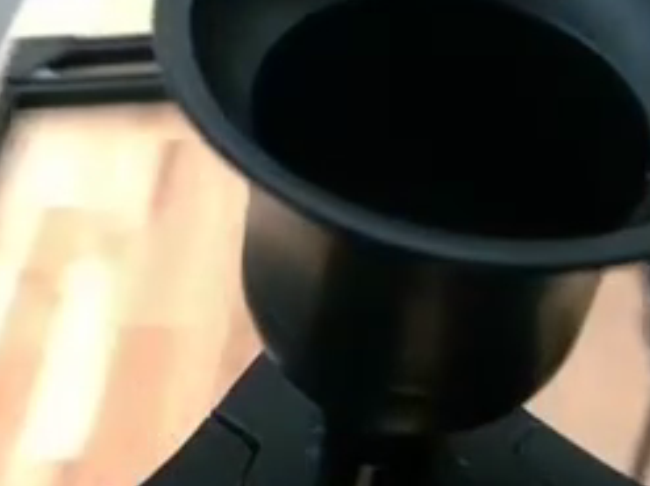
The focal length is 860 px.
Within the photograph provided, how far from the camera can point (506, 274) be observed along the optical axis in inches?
2.16

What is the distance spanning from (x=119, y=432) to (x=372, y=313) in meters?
0.481

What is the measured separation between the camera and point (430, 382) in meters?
0.069

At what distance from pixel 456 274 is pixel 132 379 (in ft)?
1.658

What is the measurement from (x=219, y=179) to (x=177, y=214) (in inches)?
1.75

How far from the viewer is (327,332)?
6.9 centimetres

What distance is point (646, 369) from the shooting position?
466 mm

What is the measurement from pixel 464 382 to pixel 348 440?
1.7 centimetres

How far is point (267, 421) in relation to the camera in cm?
7.4

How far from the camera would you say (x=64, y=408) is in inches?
20.80

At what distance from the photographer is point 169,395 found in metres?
0.528

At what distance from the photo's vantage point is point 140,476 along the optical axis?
49.4cm

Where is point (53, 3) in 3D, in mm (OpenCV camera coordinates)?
(-270, -237, 817)

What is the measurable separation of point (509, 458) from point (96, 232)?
0.583 meters

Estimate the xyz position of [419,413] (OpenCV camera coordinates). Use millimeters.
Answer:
(8, 14, 73)

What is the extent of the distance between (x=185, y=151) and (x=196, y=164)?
0.018 metres

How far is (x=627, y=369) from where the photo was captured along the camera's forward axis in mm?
466

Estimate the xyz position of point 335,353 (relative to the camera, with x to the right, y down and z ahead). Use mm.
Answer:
(1, 9, 70)
